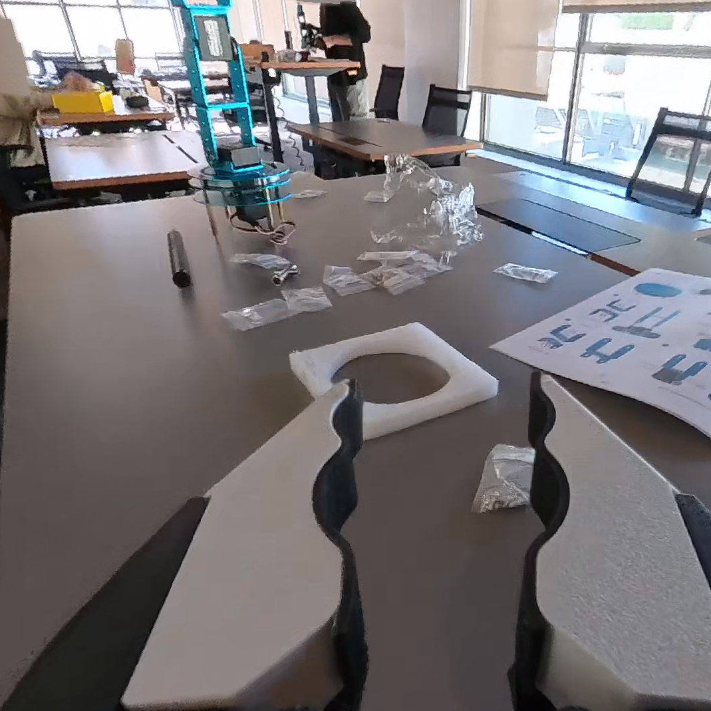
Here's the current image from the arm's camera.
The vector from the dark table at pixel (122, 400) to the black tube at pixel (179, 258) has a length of 0.26 metres.
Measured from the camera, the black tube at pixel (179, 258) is 0.64 metres away.
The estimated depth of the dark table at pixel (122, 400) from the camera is 0.42 metres.
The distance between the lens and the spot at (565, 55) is 4.42 metres.
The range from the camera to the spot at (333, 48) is 4.65 metres.
